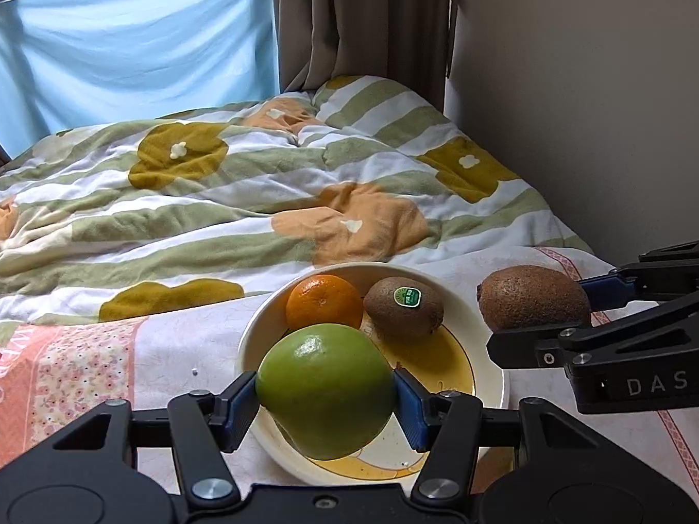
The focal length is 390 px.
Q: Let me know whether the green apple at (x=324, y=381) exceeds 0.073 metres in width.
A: no
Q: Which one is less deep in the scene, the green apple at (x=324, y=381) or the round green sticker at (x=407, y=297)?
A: the green apple
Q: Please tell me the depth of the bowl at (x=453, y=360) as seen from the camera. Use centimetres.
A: roughly 29.7 centimetres
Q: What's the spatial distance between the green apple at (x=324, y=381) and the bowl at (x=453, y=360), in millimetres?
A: roughly 206 millimetres
